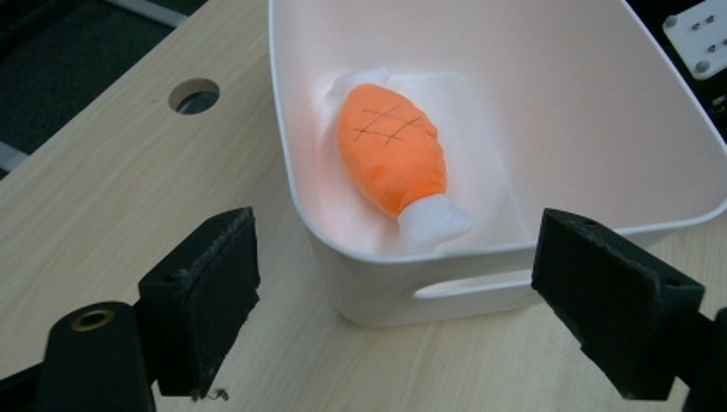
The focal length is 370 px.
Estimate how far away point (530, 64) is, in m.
0.294
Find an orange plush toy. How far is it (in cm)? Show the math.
Position in the image: (390, 150)
Edge pixels: (352, 176), (439, 144)
Apparent size = sqrt((439 - 352)**2 + (176 - 144)**2) = 93 px
True size ~ 7.1 cm
Depth = focal length * true size / apparent size = 370 * 7.1 / 93 = 28.2 cm
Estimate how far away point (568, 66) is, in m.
0.252
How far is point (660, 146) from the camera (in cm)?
18.6
